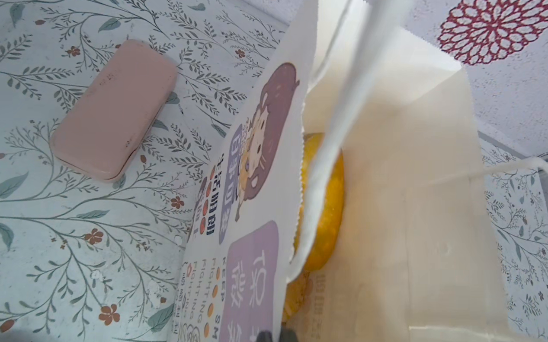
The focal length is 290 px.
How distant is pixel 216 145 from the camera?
398 mm

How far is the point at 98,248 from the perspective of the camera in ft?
0.998

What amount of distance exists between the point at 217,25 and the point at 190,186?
25.5 cm

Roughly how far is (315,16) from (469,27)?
1.739 feet

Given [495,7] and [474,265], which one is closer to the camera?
[474,265]

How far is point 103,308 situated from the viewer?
28.9cm

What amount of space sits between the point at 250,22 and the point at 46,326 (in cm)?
46.7

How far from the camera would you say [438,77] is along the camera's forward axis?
18.8 cm

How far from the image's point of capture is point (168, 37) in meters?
0.425

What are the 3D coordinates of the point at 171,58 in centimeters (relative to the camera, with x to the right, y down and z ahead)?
(-14.3, -14.7, 41.4)

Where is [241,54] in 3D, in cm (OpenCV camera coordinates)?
(-5.2, -17.2, 46.8)

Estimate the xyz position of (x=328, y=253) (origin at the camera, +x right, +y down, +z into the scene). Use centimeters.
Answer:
(4.7, 6.7, 24.9)

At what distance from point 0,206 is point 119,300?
0.141m

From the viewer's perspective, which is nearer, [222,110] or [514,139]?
[222,110]

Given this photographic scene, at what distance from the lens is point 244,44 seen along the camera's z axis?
0.477m

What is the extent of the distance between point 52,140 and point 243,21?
0.330 metres

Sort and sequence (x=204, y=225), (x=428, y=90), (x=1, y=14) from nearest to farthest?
(x=428, y=90), (x=204, y=225), (x=1, y=14)

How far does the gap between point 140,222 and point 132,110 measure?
119mm

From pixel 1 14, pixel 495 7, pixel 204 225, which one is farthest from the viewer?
pixel 495 7

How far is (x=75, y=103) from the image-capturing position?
0.314m

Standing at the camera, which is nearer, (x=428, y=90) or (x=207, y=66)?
(x=428, y=90)

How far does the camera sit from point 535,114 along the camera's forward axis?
2.171 ft

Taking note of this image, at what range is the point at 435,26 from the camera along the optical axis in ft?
1.734
